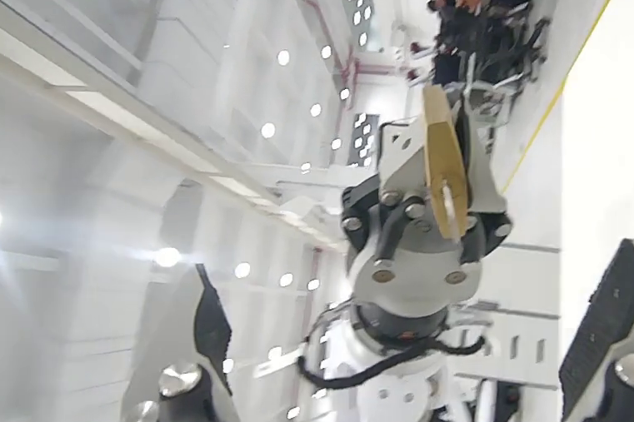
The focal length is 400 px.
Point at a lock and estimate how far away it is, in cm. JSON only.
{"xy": [443, 159], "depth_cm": 14.4}
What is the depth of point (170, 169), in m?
3.804
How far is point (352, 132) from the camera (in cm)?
621.2
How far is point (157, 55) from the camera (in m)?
3.544
